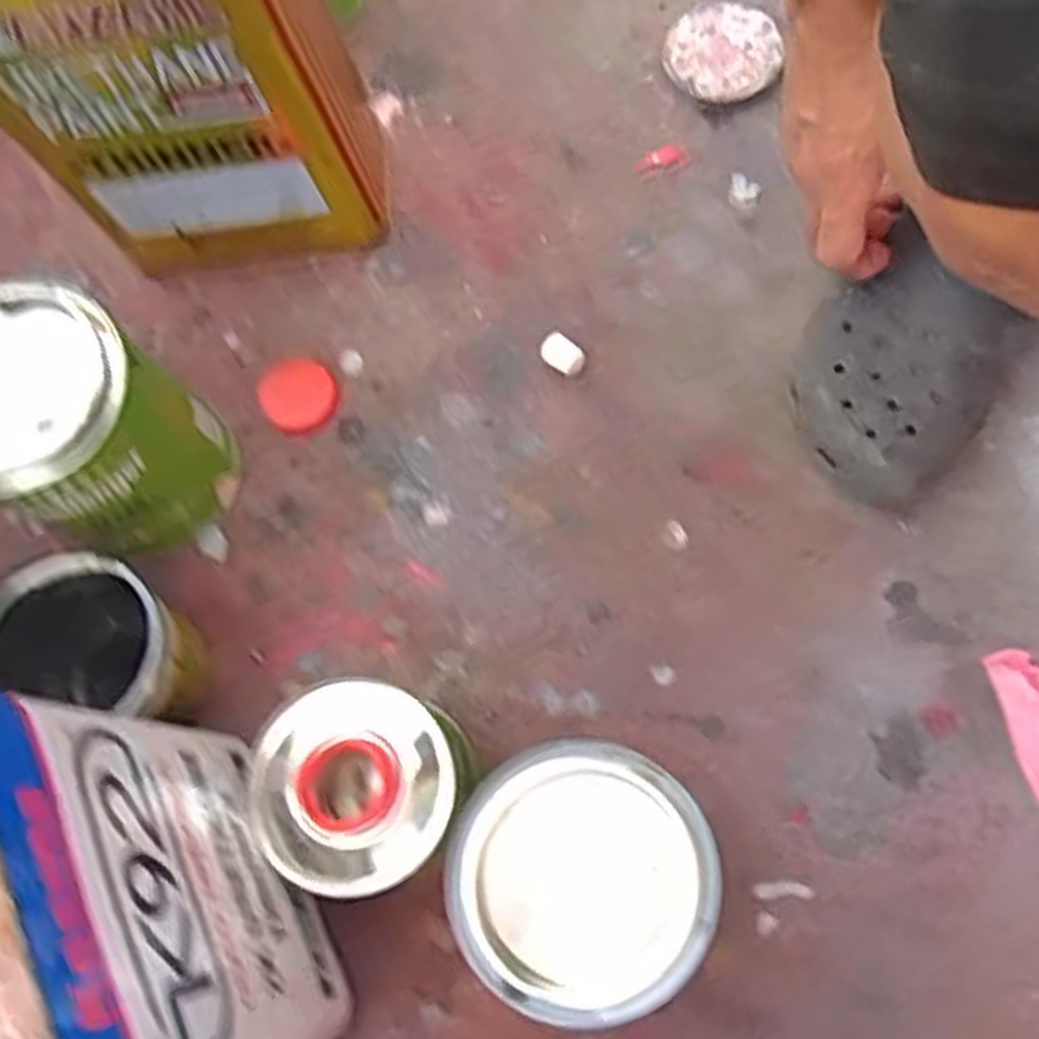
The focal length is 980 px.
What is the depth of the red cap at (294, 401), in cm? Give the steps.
Endpoints: (256, 396), (342, 396)
True size ≈ 5.2 cm
Apparent size = 342 - 256 = 86 px
Distance from the camera = focal length · true size / apparent size = 980 · 5.2 / 86 = 59.3 cm
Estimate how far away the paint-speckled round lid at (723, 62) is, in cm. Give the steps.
Endpoints: (662, 55), (784, 55)
True size ≈ 8.0 cm
Apparent size = 784 - 662 = 122 px
Distance from the camera = focal length · true size / apparent size = 980 · 8.0 / 122 = 64.3 cm
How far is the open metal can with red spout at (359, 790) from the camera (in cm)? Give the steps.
Endpoints: (246, 785), (471, 785)
True size ≈ 11.5 cm
Apparent size = 471 - 246 = 225 px
Distance from the camera = focal length · true size / apparent size = 980 · 11.5 / 225 = 50.1 cm
